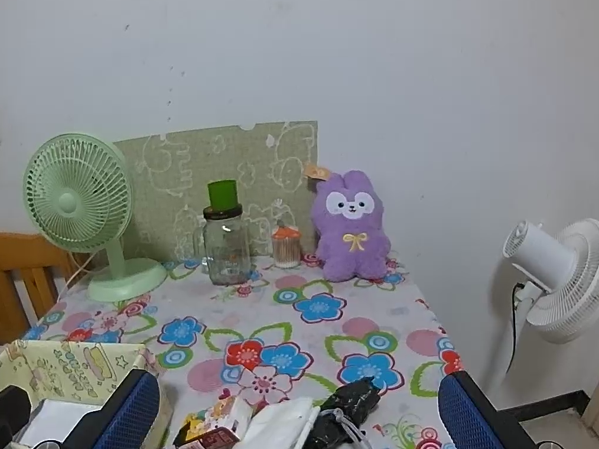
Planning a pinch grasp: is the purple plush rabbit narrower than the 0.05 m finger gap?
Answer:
no
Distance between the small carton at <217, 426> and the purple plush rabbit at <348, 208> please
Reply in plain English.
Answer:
About 0.473 m apart.
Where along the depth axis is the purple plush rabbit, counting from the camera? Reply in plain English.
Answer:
0.660 m from the camera.
